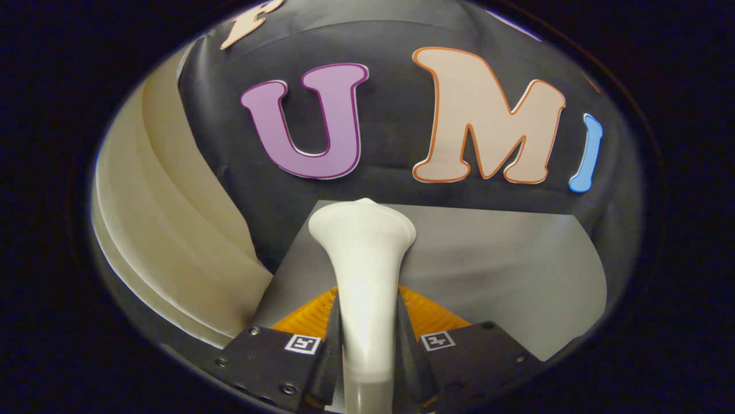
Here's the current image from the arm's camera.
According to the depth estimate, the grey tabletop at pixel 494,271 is 17 cm from the camera.
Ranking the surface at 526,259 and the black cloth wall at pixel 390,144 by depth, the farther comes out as the black cloth wall at pixel 390,144.
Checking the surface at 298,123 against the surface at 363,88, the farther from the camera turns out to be the surface at 298,123.
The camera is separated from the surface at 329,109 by 27 cm.
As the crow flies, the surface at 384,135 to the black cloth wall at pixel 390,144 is 2 cm.
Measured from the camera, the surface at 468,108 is 23 cm away.
